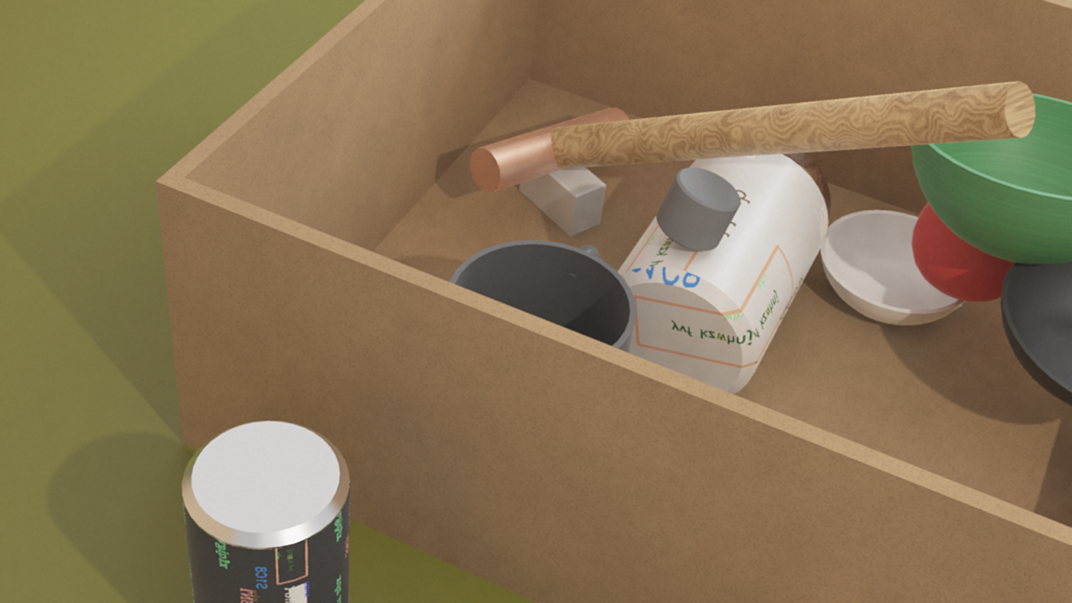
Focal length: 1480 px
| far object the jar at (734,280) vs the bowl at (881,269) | The bowl. |
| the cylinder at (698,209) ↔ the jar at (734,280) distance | 4.4 centimeters. |
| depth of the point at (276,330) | 66.6 centimeters. |
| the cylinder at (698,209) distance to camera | 73.8 centimeters. |
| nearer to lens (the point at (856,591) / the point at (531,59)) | The point at (856,591). |
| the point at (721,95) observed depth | 96.1 centimeters. |
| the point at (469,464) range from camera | 66.3 centimeters. |
